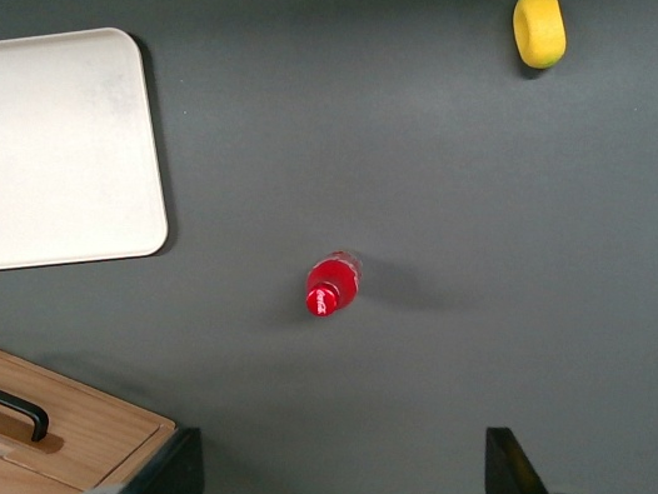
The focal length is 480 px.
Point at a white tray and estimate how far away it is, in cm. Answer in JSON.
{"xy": [60, 174], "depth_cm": 59.6}
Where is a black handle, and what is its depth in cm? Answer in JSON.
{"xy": [10, 402], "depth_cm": 51.2}
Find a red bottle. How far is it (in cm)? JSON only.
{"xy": [333, 280], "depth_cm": 44.1}
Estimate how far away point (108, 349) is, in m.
0.630
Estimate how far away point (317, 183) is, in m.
0.587
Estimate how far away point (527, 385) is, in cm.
61.5
